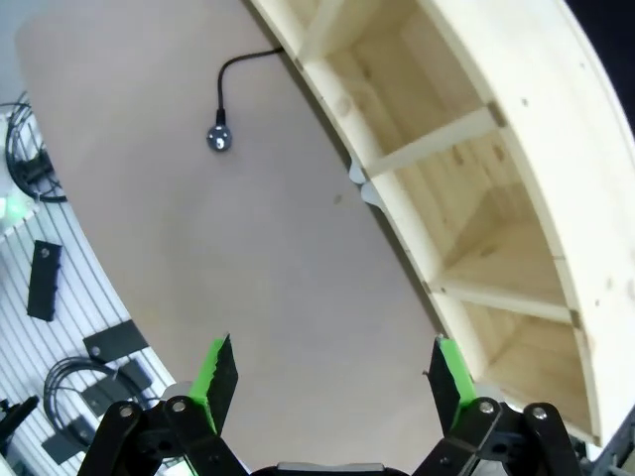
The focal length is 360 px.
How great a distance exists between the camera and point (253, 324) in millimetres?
517

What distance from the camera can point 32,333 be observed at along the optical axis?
1.762ft

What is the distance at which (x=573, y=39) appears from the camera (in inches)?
9.79

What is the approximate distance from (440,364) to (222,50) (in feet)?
1.821

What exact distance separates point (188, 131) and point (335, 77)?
0.752 feet

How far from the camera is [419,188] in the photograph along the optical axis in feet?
1.650

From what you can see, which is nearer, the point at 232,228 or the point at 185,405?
the point at 185,405

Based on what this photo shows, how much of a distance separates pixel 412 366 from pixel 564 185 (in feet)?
1.417

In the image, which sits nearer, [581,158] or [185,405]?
[185,405]

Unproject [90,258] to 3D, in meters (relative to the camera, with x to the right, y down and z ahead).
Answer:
(-0.419, 0.023, 0.571)

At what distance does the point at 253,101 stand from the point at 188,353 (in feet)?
1.287

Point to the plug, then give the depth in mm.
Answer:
[218,139], 468 mm

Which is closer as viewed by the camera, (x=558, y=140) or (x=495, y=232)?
(x=558, y=140)

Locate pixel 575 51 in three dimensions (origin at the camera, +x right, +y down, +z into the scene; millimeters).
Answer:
(255, -192, 249)

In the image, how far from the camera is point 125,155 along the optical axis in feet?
1.528

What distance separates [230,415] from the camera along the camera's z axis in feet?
1.664

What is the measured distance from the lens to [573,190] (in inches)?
9.51

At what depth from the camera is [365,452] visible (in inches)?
22.30
